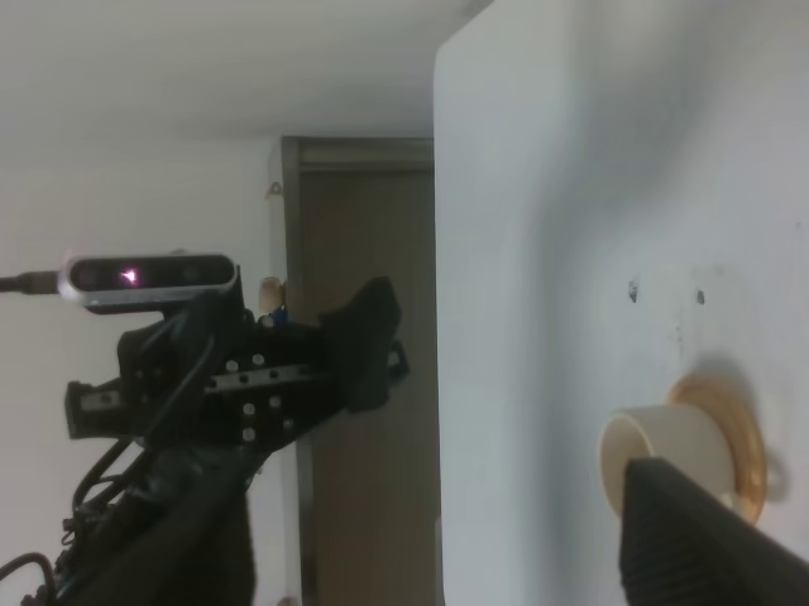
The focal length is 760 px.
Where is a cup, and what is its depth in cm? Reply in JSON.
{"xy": [680, 434], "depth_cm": 32.1}
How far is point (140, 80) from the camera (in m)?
0.84
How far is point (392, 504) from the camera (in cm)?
117.3
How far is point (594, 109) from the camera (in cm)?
44.4
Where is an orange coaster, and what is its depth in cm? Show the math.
Location: (703, 392)
Edge pixels: (687, 376), (766, 490)
Size in pixels = √((766 - 687)² + (490 - 376)²) = 139 px
Actual size ≈ 6.3 cm
Distance = focal length × actual size / size in pixels = 760 × 6.3 / 139 = 34.4 cm
